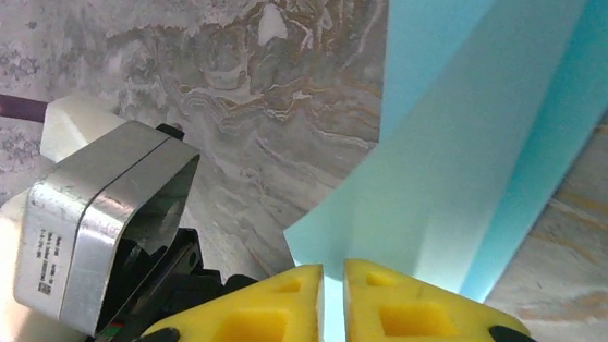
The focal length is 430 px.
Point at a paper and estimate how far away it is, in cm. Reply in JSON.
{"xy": [500, 16], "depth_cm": 11.2}
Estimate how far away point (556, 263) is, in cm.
10.5
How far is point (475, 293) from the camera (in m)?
0.12
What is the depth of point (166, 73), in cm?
27.8
